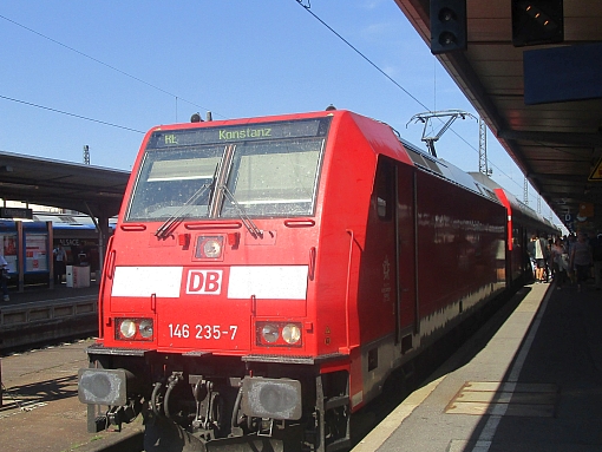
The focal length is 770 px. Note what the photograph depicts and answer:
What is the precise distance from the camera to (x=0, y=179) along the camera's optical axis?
20731mm

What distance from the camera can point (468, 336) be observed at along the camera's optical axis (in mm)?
14302

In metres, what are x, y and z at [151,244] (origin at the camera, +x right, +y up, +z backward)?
(-1.30, -0.17, -6.63)

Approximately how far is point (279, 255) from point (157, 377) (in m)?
1.48

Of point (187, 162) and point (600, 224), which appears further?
point (600, 224)

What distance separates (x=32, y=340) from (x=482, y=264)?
940 centimetres

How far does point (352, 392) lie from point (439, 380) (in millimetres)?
3728

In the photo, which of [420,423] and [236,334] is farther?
[420,423]

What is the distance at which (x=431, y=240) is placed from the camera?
9097 millimetres

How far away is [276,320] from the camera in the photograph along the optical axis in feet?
19.0

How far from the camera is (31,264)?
30.5 meters

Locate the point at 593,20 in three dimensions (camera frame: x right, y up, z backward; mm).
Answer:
(3679, 2585, -9809)

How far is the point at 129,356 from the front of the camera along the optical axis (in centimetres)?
626

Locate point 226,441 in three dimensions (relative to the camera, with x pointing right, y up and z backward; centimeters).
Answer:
(-58, -168, -590)

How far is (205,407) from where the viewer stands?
593 cm

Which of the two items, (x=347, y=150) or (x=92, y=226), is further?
(x=92, y=226)

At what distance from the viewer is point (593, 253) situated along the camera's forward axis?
23258 mm

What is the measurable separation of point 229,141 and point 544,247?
3421cm

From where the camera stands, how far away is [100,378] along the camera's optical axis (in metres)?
6.11

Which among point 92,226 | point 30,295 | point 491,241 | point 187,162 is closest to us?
point 187,162

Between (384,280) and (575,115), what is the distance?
9.83 m

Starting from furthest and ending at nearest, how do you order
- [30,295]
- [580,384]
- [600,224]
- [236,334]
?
[600,224]
[30,295]
[580,384]
[236,334]

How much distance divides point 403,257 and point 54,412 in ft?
14.2
